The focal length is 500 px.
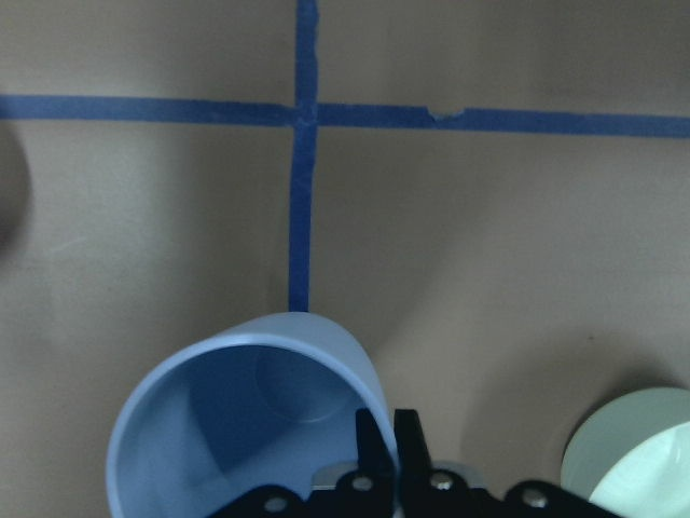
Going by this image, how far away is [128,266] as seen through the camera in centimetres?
23.4

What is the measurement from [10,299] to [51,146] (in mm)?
77

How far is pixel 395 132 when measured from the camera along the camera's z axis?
0.223 meters

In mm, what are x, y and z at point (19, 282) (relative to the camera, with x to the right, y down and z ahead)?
(-153, 10, 233)

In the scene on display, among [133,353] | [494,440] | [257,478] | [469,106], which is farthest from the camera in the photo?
[494,440]

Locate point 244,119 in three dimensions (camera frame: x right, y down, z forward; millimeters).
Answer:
(-45, -62, 218)

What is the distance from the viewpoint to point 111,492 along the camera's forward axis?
0.145 meters

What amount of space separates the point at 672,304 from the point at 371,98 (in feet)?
0.614

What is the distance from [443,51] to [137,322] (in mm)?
189

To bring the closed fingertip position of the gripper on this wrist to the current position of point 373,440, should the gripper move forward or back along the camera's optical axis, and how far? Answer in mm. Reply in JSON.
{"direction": "back", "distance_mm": 24}

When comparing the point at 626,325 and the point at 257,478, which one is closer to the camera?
the point at 257,478

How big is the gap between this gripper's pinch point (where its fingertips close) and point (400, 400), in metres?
0.107

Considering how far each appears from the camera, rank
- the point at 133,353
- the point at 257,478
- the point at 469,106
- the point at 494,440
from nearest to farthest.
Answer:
1. the point at 257,478
2. the point at 469,106
3. the point at 133,353
4. the point at 494,440

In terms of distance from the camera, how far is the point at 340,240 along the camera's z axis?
0.237m

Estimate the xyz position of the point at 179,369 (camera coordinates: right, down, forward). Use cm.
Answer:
(-6.0, 3.9, 17.7)

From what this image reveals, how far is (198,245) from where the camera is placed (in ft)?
0.765

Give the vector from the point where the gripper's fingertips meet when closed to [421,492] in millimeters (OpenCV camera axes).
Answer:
(4, -7, -50)

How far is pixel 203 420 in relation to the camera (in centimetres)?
19.8

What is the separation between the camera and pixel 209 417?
7.97 inches

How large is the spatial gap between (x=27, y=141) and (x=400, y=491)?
20.9 centimetres

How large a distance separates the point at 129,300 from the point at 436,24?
0.613 ft

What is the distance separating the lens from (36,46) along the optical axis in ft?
0.670

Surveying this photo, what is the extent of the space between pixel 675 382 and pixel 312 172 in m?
0.227

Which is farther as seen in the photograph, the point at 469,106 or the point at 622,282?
the point at 622,282

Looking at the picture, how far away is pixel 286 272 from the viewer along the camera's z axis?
0.240 m

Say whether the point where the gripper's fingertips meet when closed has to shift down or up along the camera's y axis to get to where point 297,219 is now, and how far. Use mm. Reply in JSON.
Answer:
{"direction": "up", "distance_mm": 77}

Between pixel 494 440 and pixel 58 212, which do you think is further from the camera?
pixel 494 440
